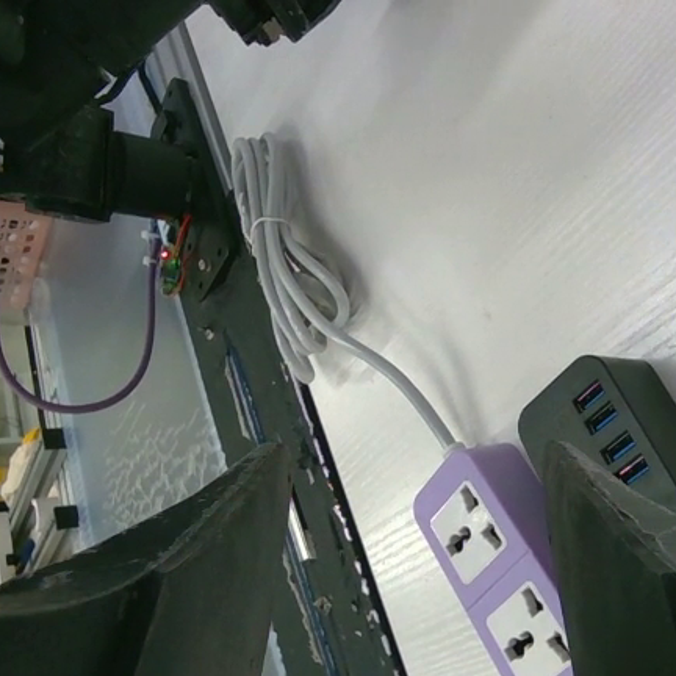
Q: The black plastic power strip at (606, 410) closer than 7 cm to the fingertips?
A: No.
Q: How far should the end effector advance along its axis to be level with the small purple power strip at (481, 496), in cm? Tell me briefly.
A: I'd say 5.9 cm.
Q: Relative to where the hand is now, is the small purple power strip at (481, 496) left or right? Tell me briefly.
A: Should be right.
